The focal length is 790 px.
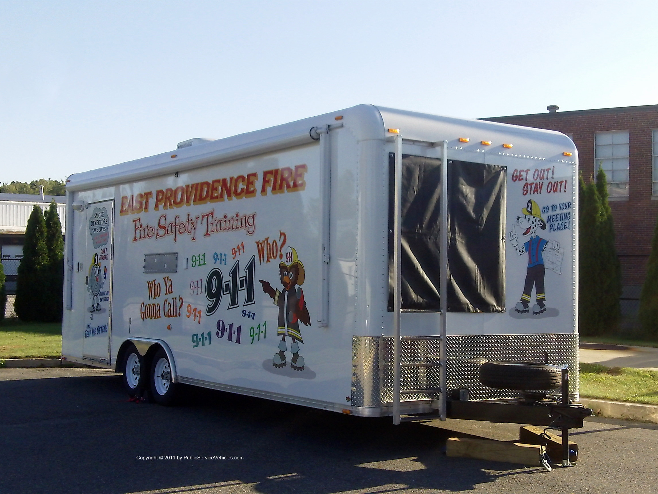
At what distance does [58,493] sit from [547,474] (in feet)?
12.5

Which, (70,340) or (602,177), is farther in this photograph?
(602,177)

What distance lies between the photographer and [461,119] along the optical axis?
727cm

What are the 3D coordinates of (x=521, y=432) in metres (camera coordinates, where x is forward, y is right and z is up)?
(7.16, 1.77, -1.70)

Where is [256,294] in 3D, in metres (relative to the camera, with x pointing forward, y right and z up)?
(7.98, -0.73, -0.48)

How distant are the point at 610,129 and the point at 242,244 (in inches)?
654

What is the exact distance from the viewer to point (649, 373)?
1132cm

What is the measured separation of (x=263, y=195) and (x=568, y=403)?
357 cm

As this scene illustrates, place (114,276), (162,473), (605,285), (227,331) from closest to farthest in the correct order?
(162,473)
(227,331)
(114,276)
(605,285)

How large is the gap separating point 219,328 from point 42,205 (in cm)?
4787

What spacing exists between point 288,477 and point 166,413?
330 cm

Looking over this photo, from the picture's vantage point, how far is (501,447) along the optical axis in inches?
263

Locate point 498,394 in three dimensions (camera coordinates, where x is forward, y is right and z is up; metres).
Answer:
(7.15, 1.55, -1.35)

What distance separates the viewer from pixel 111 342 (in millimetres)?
10531

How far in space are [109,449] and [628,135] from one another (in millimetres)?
18444

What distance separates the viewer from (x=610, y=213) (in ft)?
62.4

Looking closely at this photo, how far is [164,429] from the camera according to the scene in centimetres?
825

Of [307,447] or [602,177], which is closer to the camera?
[307,447]

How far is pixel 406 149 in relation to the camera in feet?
22.4

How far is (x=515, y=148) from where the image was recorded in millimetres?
7569

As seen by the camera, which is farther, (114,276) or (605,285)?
(605,285)

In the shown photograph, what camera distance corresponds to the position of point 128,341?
10.2 m

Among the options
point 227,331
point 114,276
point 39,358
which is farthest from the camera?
point 39,358
